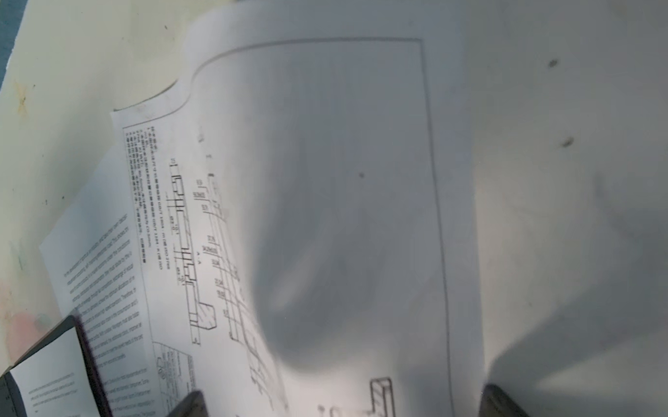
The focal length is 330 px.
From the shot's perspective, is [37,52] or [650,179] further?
[37,52]

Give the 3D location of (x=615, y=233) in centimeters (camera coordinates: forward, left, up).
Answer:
(7.3, -6.4, -0.5)

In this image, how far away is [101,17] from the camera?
183 millimetres

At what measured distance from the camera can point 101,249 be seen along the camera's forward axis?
0.714 feet

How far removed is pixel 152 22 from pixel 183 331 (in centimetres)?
14.5

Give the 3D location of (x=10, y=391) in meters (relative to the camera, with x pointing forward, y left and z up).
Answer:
(0.385, 0.380, -0.202)

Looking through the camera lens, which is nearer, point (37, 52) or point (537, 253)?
point (537, 253)

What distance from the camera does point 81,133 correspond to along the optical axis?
21.3 cm

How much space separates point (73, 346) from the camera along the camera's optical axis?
0.840ft

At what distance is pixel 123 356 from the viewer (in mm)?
220

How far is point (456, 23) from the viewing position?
87 millimetres

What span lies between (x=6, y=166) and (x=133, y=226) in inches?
8.55

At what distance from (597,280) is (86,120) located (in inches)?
10.32

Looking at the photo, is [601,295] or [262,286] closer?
[601,295]

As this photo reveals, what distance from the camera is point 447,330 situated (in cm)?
9.7

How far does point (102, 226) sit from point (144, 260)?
0.162 feet

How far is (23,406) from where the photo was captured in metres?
0.363
